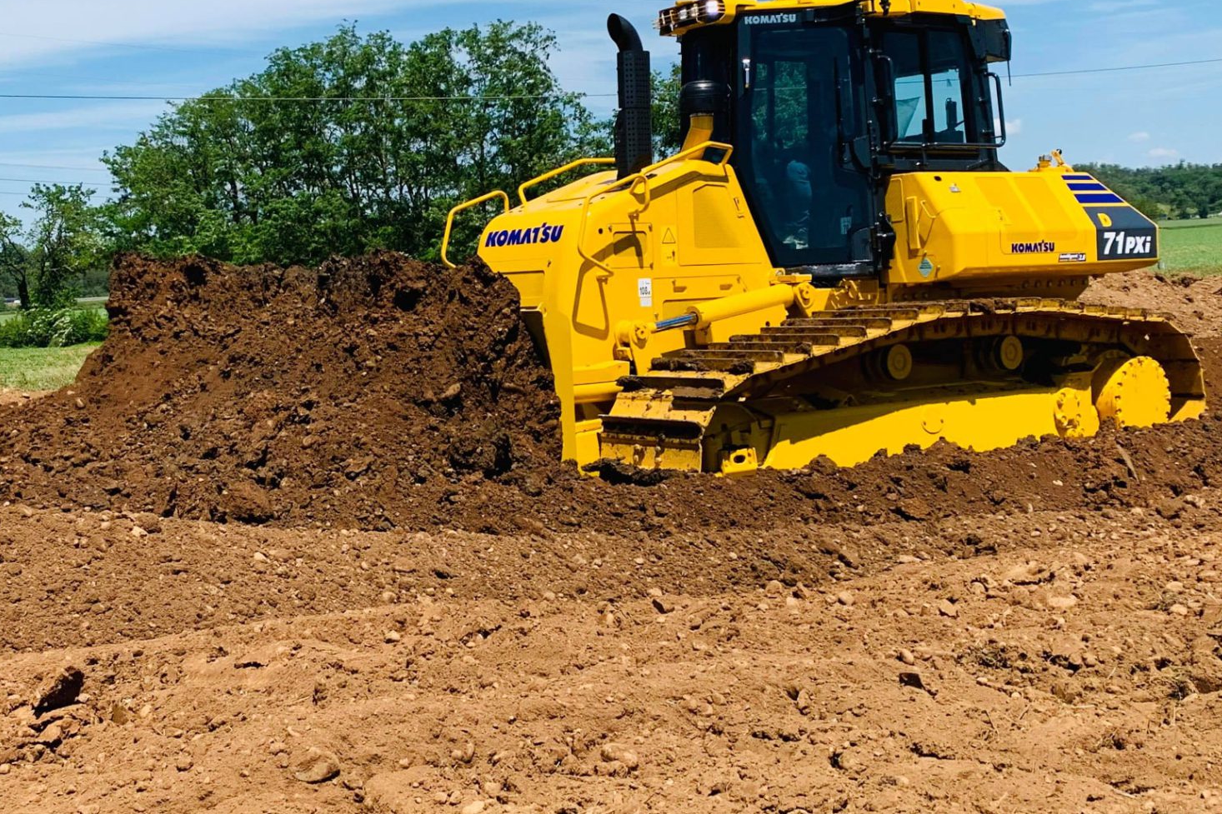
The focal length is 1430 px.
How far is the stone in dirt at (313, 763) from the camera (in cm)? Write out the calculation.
Opposite edges: (292, 766), (340, 766)
Actual span ≈ 16.5 cm
Span in the image = 340 − 292 = 48 px
Depth = focal length × actual span / span in the image = 1430 × 16.5 / 48 = 491.6 cm
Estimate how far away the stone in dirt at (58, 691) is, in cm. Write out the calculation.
Opposite edges: (31, 702), (84, 684)
Actual span ≈ 21.8 cm
Span in the image = √((84 − 31)² + (702 − 684)²) = 56 px
Depth = focal length × actual span / span in the image = 1430 × 21.8 / 56 = 556.7 cm
